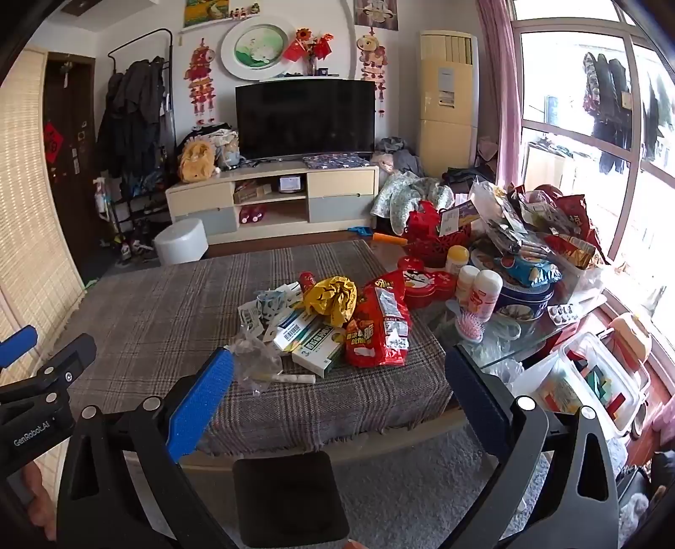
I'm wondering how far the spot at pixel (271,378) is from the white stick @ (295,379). Just about 41 mm.
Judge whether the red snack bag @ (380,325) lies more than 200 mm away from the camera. yes
